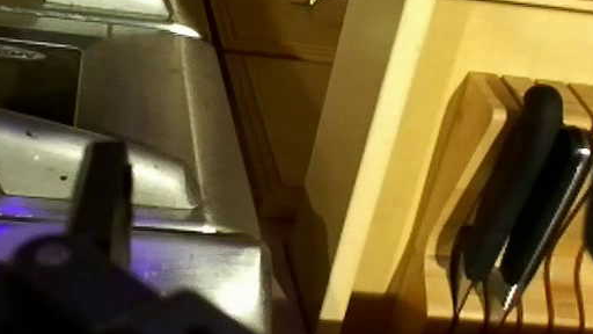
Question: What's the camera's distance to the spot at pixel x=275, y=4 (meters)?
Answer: 1.034 meters

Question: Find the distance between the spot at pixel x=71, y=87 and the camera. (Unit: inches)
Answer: 22.8 inches

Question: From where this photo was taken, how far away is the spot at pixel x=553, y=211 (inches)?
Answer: 21.1 inches

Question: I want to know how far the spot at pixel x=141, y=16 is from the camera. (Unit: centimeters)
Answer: 70.5 centimeters

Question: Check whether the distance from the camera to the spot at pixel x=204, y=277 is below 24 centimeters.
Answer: no

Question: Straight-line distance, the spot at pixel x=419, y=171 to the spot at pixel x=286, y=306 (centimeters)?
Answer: 12.8 centimeters

